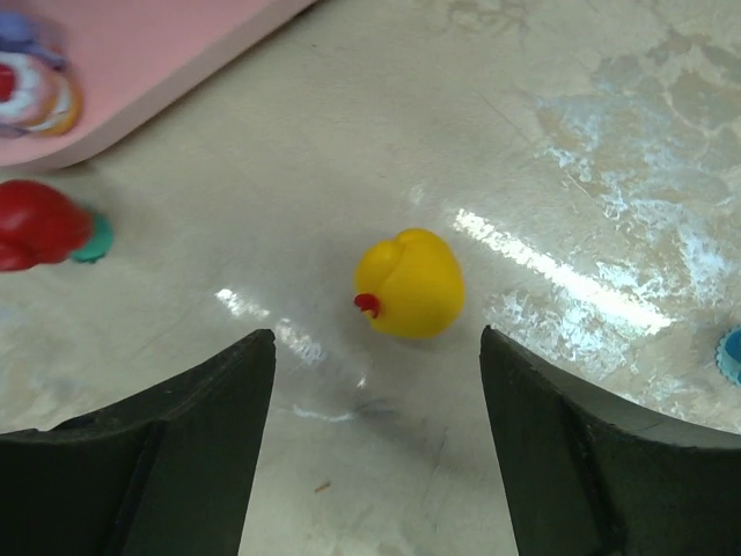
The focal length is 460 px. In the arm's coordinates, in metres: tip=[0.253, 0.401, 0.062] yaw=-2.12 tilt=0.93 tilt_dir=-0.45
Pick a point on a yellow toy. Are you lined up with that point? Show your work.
Yellow toy: pixel (410, 289)
Going straight down, the gripper lands at: (376, 339)
Error right in the picture ≈ 0.012 m
Error up in the picture ≈ 0.015 m
Picture right, in the arm's axes = (cos(yaw), sin(yaw)) = (cos(-2.12), sin(-2.12)) = (-0.522, -0.853)
Picture up, in the arm's axes = (-sin(yaw), cos(yaw)) = (0.853, -0.522)
Move = error right × picture right + error up × picture up = 0.012 × (-0.522, -0.853) + 0.015 × (0.853, -0.522) = (0.007, -0.018) m
Target = tip + move = (0.253, 0.401) + (0.007, -0.018) = (0.260, 0.383) m
Distance to move = √(0.007² + (-0.018)²) = 0.019 m
Lined up (within 0.02 m)? 0.019 < 0.02, so yes
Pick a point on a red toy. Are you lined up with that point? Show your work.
Red toy: pixel (44, 226)
Going straight down, the gripper lands at: (376, 339)
Error right in the picture ≈ -0.125 m
Error up in the picture ≈ 0.040 m
Picture right, in the arm's axes = (cos(yaw), sin(yaw)) = (cos(-2.12), sin(-2.12)) = (-0.522, -0.853)
Picture up, in the arm's axes = (-sin(yaw), cos(yaw)) = (0.853, -0.522)
Move = error right × picture right + error up × picture up = -0.125 × (-0.522, -0.853) + 0.040 × (0.853, -0.522) = (0.099, 0.086) m
Target = tip + move = (0.253, 0.401) + (0.099, 0.086) = (0.352, 0.487) m
Distance to move = √(0.099² + 0.086²) = 0.131 m
Lined up (within 0.02 m)? 0.131 ≥ 0.02, so no
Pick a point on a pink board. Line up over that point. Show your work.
Pink board: pixel (137, 52)
Going straight down, the gripper lands at: (376, 339)
Error right in the picture ≈ -0.095 m
Error up in the picture ≈ 0.108 m
Picture right, in the arm's axes = (cos(yaw), sin(yaw)) = (cos(-2.12), sin(-2.12)) = (-0.522, -0.853)
Picture up, in the arm's axes = (-sin(yaw), cos(yaw)) = (0.853, -0.522)
Move = error right × picture right + error up × picture up = -0.095 × (-0.522, -0.853) + 0.108 × (0.853, -0.522) = (0.142, 0.025) m
Target = tip + move = (0.253, 0.401) + (0.142, 0.025) = (0.395, 0.426) m
Distance to move = √(0.142² + 0.025²) = 0.144 m
Lined up to begin with (within 0.02 m)? 0.144 ≥ 0.02, so no
